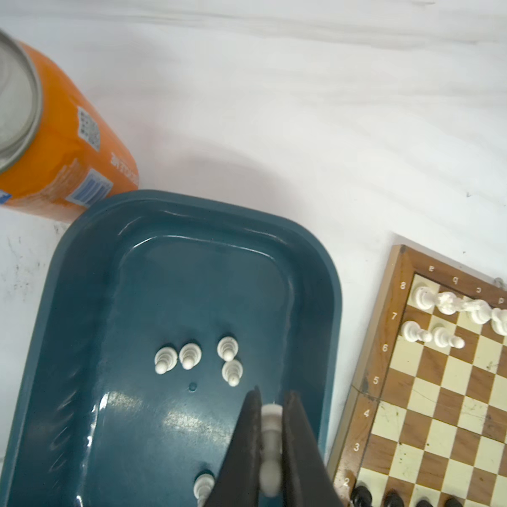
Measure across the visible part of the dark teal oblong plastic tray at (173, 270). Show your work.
Physical size ≈ 16.4 cm
Opposite edges: (31, 340), (330, 395)
Size in pixels = sqrt((330 - 31)^2 + (395 - 340)^2) = 304 px
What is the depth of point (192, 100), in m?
0.232
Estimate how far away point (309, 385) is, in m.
0.190
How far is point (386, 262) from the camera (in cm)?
25.6
